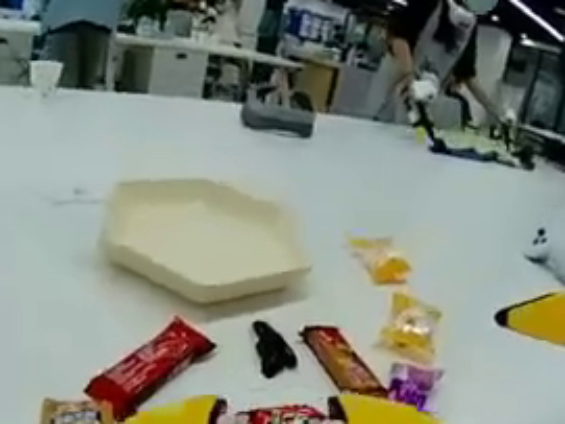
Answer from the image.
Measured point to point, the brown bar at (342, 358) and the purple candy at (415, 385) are 0.058 meters apart.
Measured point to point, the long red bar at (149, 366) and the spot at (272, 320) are 0.124 meters apart.
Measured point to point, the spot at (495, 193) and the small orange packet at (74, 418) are 0.979 meters apart.
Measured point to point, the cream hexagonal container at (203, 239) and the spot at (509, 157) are 1.358 meters apart.
